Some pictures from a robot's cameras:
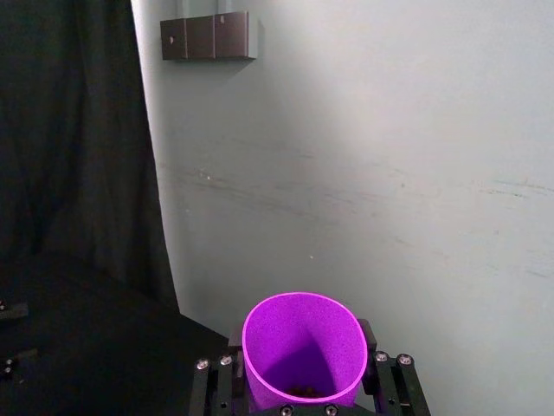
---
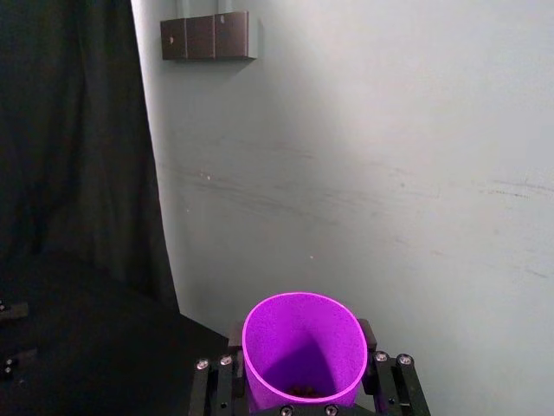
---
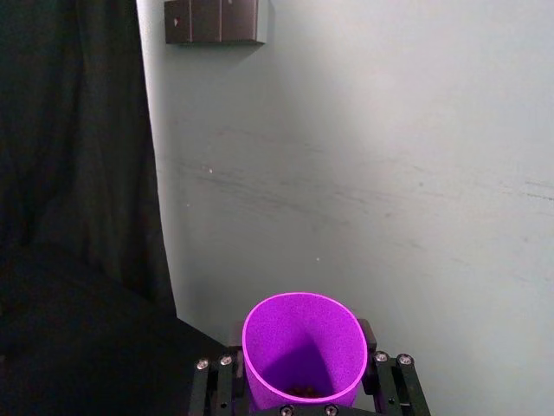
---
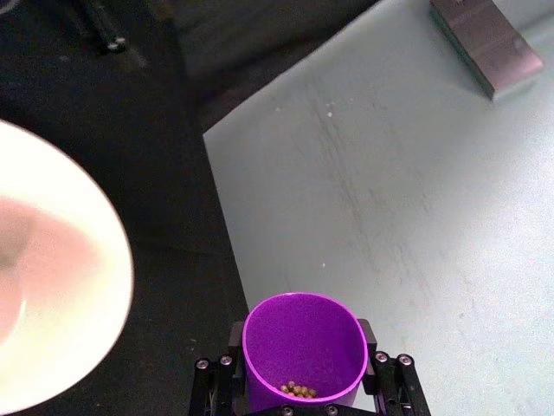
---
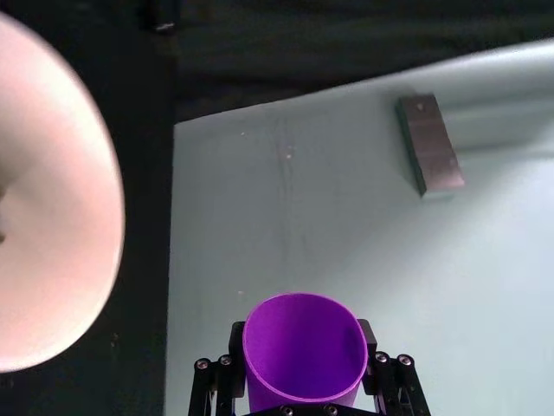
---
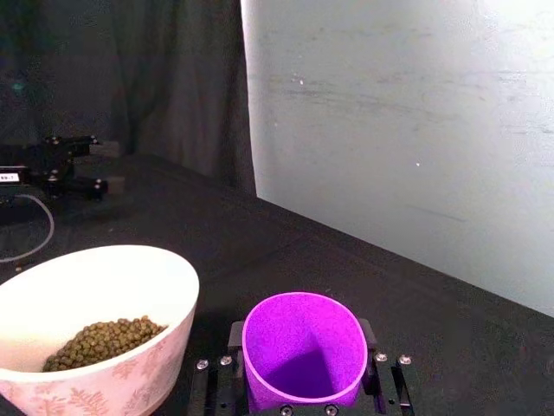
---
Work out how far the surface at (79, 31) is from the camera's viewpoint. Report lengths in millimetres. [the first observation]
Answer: 785
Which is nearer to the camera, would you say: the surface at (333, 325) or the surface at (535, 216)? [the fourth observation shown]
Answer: surface at (333, 325)
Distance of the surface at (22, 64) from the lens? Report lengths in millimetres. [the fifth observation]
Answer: 149
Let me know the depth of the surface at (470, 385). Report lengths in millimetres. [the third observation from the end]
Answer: 571
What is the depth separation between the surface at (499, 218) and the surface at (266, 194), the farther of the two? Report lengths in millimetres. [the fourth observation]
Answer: 213
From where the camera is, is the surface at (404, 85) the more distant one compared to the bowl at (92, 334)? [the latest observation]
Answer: Yes.
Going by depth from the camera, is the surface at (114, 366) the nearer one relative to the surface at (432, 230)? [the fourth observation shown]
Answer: Yes.
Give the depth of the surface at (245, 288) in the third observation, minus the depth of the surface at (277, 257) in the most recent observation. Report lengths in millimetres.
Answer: 473
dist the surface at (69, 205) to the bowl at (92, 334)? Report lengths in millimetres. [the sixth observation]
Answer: 374
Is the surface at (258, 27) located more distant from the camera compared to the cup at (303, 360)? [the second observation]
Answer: Yes.
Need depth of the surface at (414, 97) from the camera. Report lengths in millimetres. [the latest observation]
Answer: 647
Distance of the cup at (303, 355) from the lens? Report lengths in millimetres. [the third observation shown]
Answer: 166
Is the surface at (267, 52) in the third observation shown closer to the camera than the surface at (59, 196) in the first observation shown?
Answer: Yes.
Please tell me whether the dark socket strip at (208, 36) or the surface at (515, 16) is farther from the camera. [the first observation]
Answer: dark socket strip at (208, 36)
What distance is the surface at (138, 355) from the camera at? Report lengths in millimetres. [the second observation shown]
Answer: 543
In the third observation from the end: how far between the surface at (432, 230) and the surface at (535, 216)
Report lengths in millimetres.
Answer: 166
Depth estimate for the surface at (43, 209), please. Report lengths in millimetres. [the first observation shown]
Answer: 831
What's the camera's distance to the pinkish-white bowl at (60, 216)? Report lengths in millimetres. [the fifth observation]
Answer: 193
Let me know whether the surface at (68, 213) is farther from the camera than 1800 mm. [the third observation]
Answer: No.
